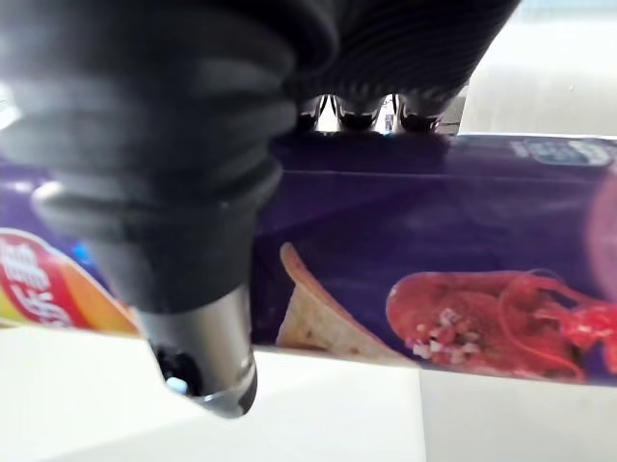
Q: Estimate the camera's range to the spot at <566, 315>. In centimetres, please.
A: Its depth is about 7.4 cm.
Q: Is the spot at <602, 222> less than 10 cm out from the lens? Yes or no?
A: Yes.
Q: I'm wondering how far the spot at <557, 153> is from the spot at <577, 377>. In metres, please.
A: Around 0.060 m, point to point.
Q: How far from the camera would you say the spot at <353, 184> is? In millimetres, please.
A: Its depth is about 76 mm.
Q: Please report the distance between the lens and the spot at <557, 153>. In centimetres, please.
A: Looks like 7.6 cm.
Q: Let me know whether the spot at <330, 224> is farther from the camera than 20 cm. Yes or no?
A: No.
